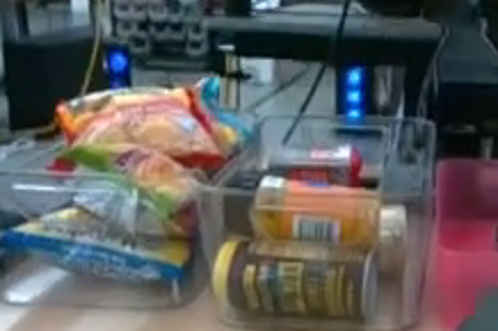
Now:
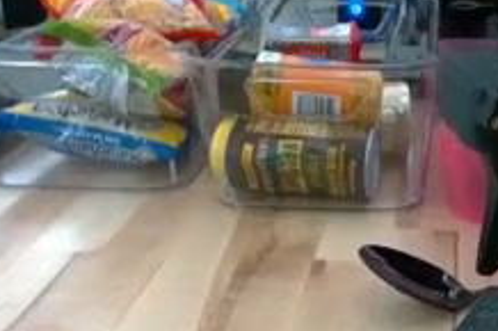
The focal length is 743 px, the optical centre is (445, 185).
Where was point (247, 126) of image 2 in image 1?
[250, 248]
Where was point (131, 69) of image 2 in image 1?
[140, 192]
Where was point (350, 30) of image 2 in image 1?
[349, 152]
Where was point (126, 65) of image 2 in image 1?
[136, 188]
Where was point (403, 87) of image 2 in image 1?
[400, 210]
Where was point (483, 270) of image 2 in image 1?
out of view
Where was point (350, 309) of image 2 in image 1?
out of view
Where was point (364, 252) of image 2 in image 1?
out of view
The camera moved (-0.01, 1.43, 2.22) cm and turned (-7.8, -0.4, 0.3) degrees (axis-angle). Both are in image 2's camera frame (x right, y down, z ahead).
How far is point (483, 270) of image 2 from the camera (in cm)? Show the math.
Same point in image 1: out of view, so can't triangulate
Estimated depth ≈ 41.4 cm
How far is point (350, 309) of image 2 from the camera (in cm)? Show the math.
Same point in image 1: out of view, so can't triangulate
Estimated depth ≈ 40.3 cm
